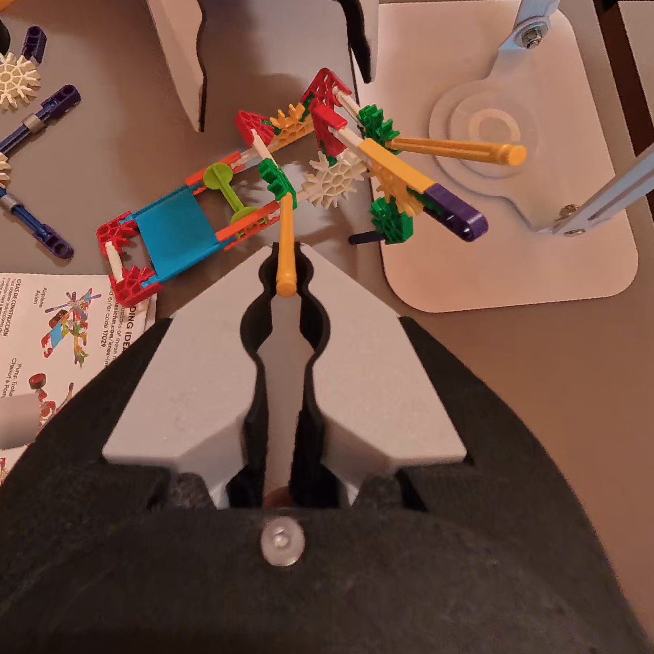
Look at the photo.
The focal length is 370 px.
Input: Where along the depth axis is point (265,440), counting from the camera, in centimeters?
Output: Around 21.0 centimeters.
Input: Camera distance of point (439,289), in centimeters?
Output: 24.1 centimeters from the camera.
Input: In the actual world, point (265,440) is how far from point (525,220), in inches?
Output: Roughly 8.4 inches in a straight line.
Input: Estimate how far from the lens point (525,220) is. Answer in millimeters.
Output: Somewhere near 254 millimeters.
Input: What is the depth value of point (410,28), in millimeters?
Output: It's about 254 millimeters away.
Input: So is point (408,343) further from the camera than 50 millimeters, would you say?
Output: yep
